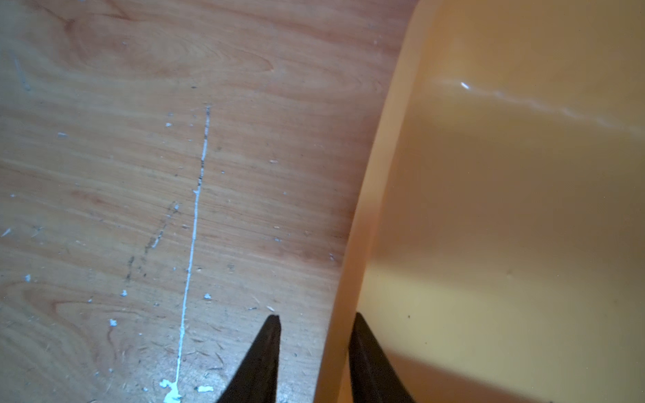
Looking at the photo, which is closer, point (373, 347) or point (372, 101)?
point (373, 347)

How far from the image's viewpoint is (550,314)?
149 millimetres

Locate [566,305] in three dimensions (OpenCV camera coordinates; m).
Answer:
(0.150, 0.060, 0.149)

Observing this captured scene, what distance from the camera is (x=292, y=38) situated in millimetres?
156

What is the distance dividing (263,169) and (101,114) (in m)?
0.121

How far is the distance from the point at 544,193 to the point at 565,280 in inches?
2.05

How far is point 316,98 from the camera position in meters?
0.153

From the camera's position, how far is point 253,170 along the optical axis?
152 millimetres

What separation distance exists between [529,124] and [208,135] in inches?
8.32

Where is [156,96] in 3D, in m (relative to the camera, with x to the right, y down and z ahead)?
(-0.115, -0.068, 0.154)

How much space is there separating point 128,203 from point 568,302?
288 mm

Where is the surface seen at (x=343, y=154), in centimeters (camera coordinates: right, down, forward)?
(1.4, -2.9, 15.3)

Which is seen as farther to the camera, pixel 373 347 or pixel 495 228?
pixel 495 228

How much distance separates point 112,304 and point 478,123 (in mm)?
263

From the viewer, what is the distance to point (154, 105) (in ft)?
0.506

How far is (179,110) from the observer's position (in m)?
0.154

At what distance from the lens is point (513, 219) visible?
0.497 feet

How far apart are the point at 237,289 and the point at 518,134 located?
205mm

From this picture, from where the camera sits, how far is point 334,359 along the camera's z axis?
7.5 cm

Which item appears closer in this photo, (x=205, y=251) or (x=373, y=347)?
(x=373, y=347)

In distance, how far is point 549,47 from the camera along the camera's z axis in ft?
0.399
